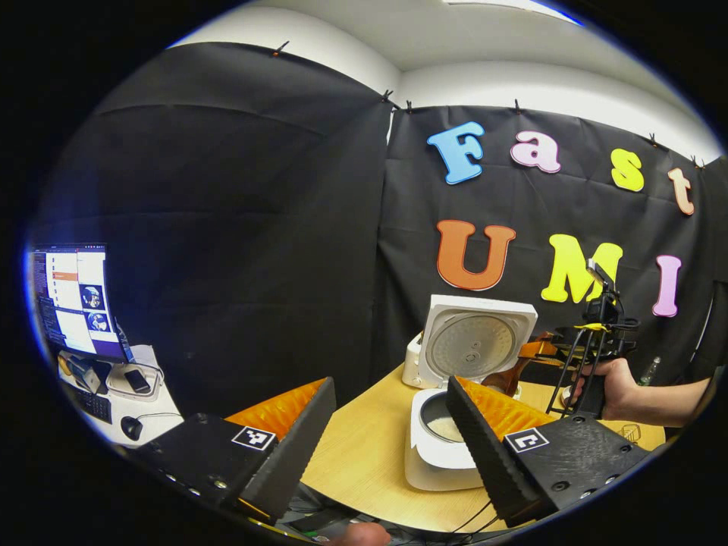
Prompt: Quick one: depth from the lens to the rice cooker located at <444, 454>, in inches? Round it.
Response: roughly 10 in

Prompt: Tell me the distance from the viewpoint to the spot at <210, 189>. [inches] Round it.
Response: roughly 22 in

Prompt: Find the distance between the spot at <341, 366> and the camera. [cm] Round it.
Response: roughly 97 cm

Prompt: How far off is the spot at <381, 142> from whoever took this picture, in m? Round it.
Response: roughly 0.96 m

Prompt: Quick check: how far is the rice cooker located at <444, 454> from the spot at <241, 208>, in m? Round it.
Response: roughly 0.81 m

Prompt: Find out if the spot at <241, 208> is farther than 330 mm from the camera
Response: yes

